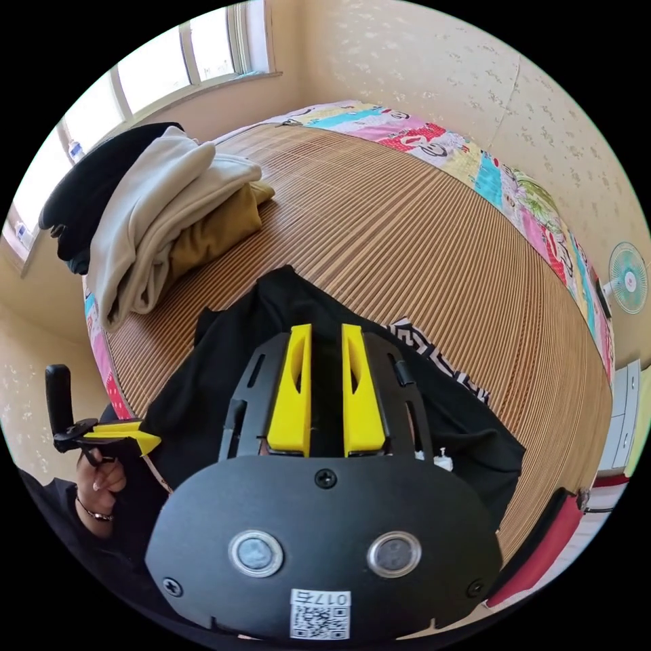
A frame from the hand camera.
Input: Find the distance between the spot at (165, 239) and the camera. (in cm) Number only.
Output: 17.9
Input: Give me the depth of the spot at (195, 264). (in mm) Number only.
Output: 240
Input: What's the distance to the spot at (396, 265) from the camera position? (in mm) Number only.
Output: 267
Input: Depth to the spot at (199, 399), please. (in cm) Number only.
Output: 16.5
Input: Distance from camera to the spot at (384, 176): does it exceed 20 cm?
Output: Yep
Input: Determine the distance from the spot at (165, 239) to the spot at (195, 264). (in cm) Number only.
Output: 6.6
